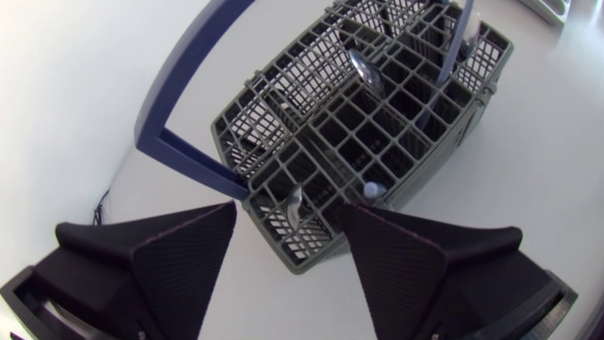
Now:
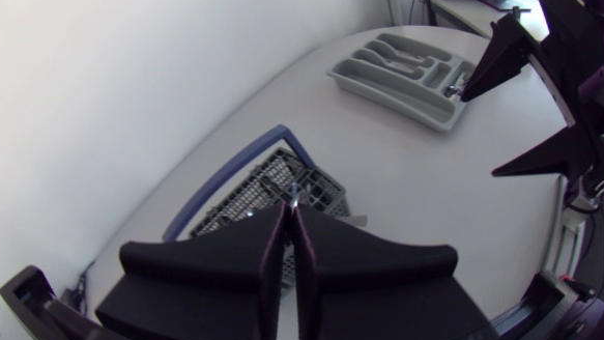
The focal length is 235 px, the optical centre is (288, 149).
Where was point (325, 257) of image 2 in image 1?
on the gripper
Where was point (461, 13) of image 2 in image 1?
out of view
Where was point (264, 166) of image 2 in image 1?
[351, 3]
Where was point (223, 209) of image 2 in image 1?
[276, 76]
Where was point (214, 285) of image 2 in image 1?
on the gripper
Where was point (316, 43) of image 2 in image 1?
out of view
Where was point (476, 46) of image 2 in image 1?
out of view
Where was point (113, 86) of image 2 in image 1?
out of view
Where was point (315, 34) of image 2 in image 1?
out of view
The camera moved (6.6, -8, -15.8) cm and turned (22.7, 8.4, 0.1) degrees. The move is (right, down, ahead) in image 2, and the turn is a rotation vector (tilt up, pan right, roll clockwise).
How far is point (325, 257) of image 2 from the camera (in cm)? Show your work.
Same point in image 1: it moves with the camera, so can't triangulate
Depth by eye ≈ 4.6 cm
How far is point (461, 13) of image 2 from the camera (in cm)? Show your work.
Same point in image 1: out of view, so can't triangulate
Depth by eye ≈ 70.5 cm
